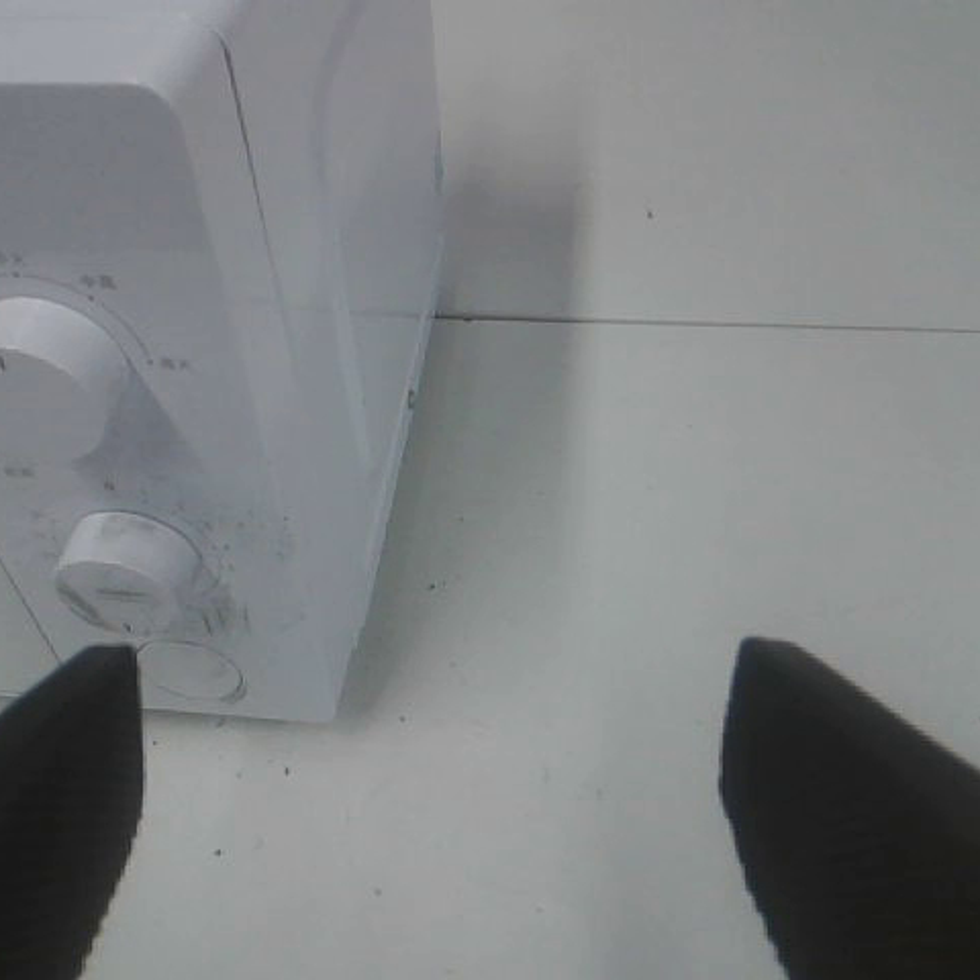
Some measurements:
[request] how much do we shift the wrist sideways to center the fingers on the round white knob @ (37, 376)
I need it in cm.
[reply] Left by 8.4 centimeters
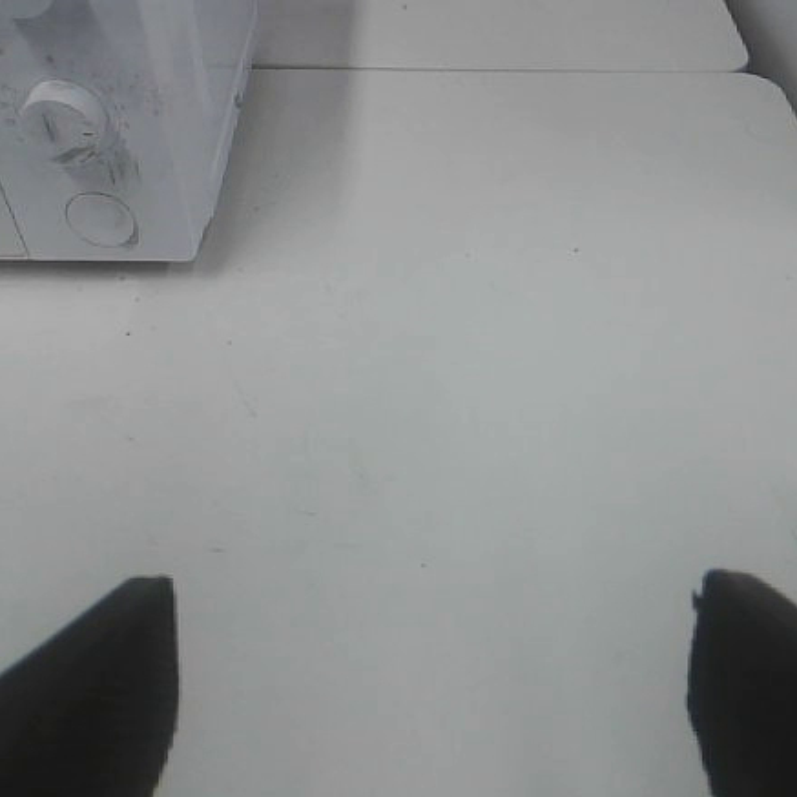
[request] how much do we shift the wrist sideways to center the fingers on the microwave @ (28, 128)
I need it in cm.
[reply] Left by 18.5 centimeters
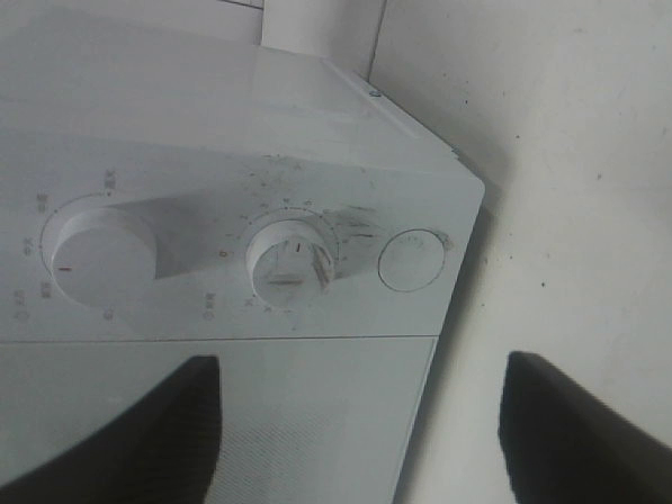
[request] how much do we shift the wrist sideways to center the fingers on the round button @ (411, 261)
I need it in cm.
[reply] Right by 2.8 centimeters
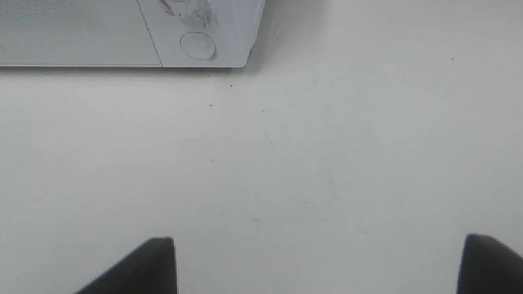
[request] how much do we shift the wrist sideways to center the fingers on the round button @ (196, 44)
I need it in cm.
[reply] Left by 11.5 centimeters
